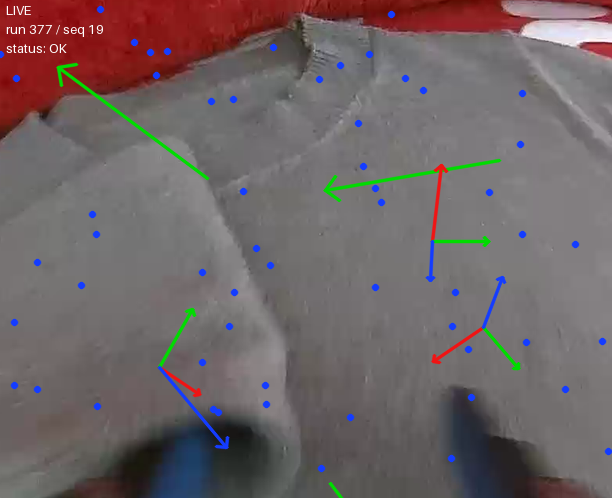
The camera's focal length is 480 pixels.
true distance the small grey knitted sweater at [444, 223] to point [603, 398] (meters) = 0.095
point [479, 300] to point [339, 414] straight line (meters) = 0.068
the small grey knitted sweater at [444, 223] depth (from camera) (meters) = 0.191
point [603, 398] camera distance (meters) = 0.156
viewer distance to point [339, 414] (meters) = 0.153
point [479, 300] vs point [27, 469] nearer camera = point [27, 469]
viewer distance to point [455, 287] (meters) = 0.175
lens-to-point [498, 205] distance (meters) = 0.195
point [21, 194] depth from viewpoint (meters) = 0.186
